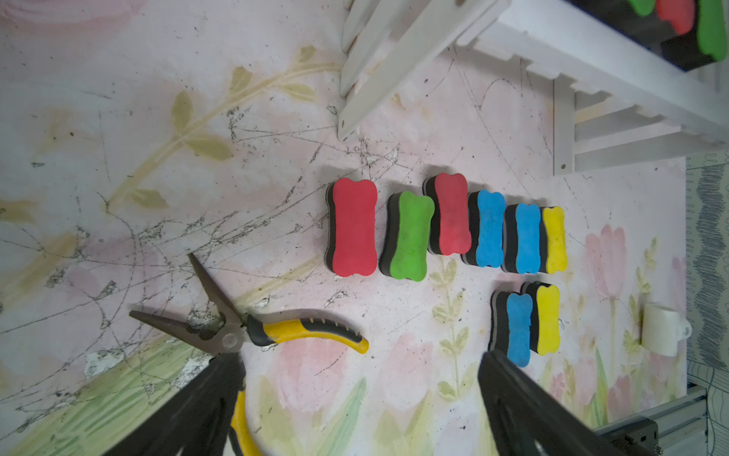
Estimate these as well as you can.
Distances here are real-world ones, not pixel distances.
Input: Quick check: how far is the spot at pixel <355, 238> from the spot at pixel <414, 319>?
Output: 10.2 cm
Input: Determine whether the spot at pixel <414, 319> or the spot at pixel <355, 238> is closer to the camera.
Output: the spot at pixel <355, 238>
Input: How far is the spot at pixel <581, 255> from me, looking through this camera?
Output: 34.3 cm
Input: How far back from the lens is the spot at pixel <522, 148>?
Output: 30.4 cm
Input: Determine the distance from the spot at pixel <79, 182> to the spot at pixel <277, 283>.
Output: 13.2 cm
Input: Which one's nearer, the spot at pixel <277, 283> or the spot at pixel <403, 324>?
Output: the spot at pixel <277, 283>
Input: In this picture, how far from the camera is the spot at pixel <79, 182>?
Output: 15.4 cm
